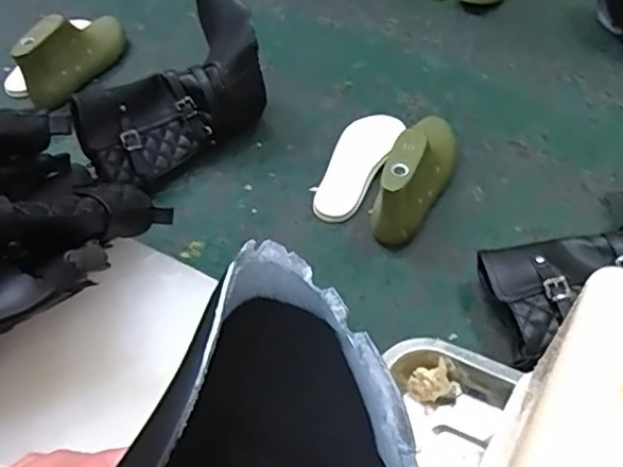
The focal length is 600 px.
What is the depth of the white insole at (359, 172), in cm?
66.0
